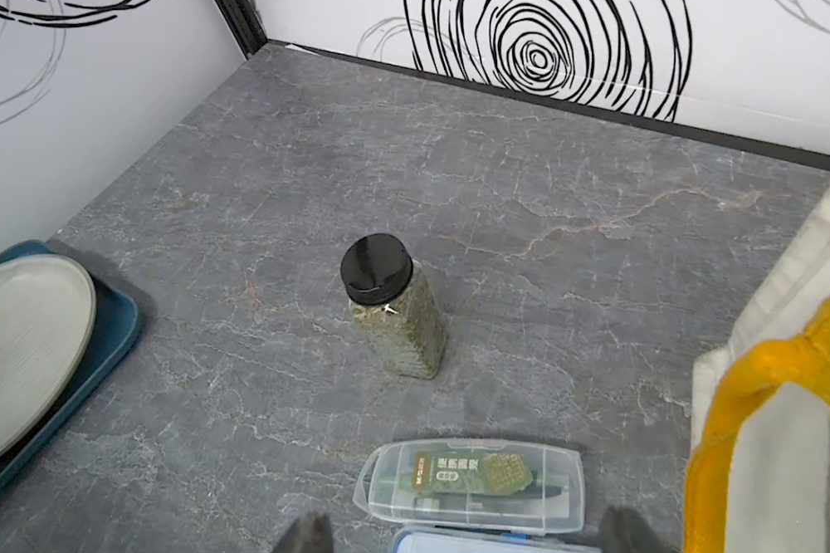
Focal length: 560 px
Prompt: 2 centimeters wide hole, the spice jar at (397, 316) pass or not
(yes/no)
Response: no

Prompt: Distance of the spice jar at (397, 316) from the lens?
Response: 34.0 centimeters

